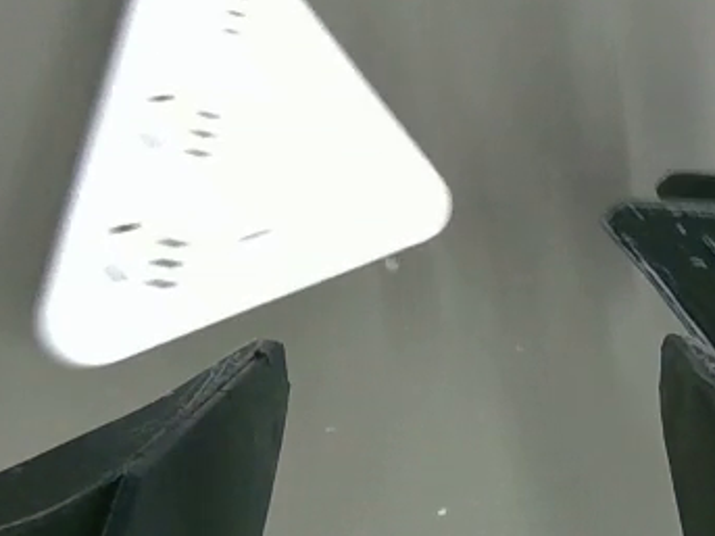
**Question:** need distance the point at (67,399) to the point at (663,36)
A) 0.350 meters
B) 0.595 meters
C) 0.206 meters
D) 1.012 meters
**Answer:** A

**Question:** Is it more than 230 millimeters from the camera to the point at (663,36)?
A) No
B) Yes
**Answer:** B

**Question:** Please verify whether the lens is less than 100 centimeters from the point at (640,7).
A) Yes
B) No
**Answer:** A

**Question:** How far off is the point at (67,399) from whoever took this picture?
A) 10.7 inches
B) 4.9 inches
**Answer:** A

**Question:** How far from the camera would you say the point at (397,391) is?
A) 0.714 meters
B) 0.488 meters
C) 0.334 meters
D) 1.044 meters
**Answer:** C

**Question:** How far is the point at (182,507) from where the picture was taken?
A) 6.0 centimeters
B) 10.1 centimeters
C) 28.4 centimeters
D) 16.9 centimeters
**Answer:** B

